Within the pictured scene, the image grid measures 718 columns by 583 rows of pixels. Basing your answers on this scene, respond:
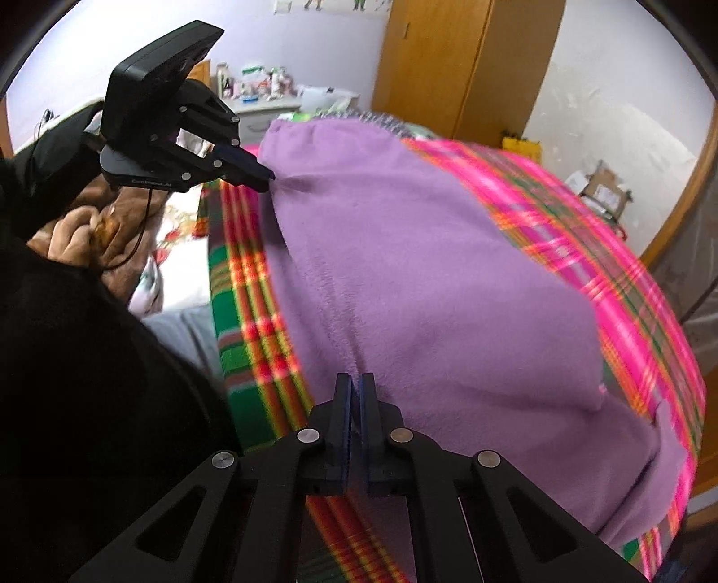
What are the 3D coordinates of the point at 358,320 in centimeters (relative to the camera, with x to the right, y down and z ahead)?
(0.0, 0.7, 15.0)

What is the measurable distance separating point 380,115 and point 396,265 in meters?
0.677

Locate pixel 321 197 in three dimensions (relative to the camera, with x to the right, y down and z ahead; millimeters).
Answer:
(-32, -94, 223)

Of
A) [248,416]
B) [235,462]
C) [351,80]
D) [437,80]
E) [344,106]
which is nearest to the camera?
[235,462]

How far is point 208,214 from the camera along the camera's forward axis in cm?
22.4

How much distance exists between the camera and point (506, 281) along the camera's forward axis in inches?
7.01

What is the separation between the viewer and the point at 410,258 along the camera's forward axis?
7.39 inches

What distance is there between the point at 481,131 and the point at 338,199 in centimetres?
128.1

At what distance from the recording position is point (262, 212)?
0.222 metres

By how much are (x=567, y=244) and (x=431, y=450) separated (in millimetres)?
371

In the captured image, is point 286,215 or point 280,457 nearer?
point 280,457

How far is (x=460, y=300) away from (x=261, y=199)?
0.192 metres

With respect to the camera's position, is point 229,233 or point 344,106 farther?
point 344,106

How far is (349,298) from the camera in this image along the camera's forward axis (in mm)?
159

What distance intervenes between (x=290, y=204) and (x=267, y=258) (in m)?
0.052

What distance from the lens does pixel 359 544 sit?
0.097 m

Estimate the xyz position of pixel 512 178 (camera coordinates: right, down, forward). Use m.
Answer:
(0.276, -0.232, 0.400)

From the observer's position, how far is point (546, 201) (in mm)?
374

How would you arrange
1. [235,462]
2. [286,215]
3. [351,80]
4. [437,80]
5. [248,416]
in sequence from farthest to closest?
1. [351,80]
2. [437,80]
3. [286,215]
4. [248,416]
5. [235,462]

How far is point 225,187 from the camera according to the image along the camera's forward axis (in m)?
0.253

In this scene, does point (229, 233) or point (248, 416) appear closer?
point (248, 416)

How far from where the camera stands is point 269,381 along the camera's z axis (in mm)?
142

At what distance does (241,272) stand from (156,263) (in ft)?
1.715
